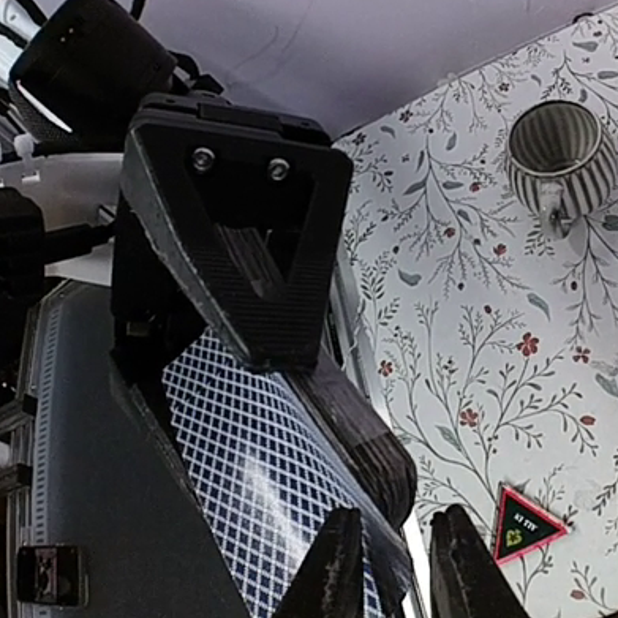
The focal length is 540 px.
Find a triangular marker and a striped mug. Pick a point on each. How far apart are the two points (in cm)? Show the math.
Triangular marker: pixel (523, 530), depth: about 35.2 cm
Striped mug: pixel (560, 152), depth: about 46.2 cm
Difference across the image: about 29.8 cm
Depth difference = 46.2 - 35.2 = 11.0 cm
Total distance = sqrt(difference across the image^2 + depth difference^2) = sqrt(29.8^2 + 11.0^2) = 31.8 cm
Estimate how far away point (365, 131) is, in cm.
65.6
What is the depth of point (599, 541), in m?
0.326
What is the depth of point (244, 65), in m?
0.627
